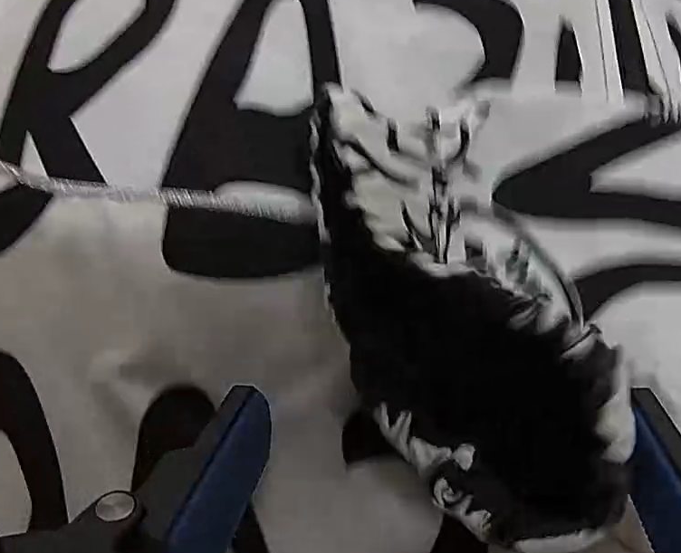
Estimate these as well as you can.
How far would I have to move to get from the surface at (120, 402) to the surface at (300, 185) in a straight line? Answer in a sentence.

Between the surface at (120, 402) and the surface at (300, 185), the distance is 6.5 centimeters.

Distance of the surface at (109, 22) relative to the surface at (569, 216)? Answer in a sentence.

distance from the surface at (569, 216) to the surface at (109, 22) is roughly 13.7 centimeters

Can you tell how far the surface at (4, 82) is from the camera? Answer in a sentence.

The camera sees the surface at (4, 82) at a depth of 11.4 centimeters.

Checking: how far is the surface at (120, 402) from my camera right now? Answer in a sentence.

From the look of it, the surface at (120, 402) is 10.9 centimeters from the camera.

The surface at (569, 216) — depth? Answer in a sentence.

The distance between the lens and the surface at (569, 216) is 14.6 centimeters.

